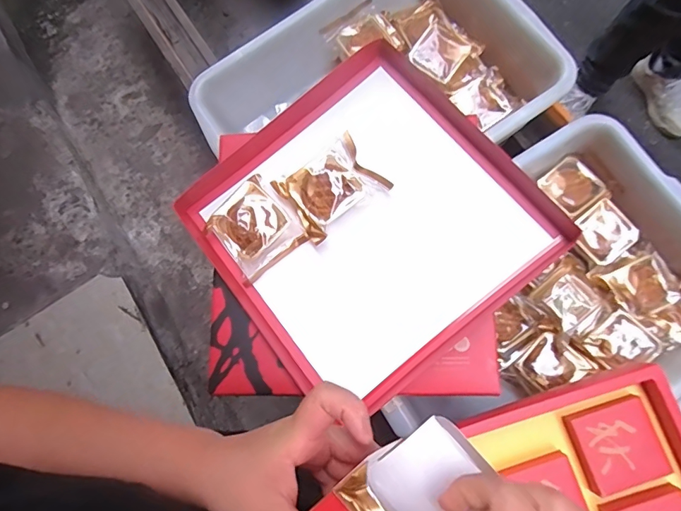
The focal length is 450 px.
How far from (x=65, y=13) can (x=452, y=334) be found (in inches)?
73.57

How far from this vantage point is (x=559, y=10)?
4.972 feet

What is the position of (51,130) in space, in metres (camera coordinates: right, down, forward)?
(-0.827, -0.357, 1.286)

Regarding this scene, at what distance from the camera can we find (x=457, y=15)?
2.657 ft

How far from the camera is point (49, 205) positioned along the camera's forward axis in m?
1.199

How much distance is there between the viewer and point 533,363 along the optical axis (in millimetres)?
648

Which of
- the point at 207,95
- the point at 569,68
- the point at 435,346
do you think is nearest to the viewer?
the point at 435,346

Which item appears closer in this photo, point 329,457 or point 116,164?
point 329,457

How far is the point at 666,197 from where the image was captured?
0.642 m

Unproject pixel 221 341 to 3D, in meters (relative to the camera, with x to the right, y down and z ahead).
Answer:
(-0.150, 0.108, 0.567)

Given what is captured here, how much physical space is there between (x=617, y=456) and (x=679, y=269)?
33.4cm

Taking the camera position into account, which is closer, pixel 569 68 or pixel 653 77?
pixel 569 68

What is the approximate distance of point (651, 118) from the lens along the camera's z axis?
1.391 metres

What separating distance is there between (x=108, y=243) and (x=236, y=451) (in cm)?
103.7

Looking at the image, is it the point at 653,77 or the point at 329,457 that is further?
the point at 653,77

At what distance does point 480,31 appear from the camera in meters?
0.786

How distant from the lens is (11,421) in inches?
12.48

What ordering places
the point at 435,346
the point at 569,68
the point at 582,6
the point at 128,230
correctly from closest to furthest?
1. the point at 435,346
2. the point at 569,68
3. the point at 128,230
4. the point at 582,6

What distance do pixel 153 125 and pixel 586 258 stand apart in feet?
4.138

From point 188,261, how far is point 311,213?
820 mm

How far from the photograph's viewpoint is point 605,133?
64.9 centimetres

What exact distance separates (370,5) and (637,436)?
0.750 metres

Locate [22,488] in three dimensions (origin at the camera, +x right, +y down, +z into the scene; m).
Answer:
(-0.160, 0.117, 0.227)
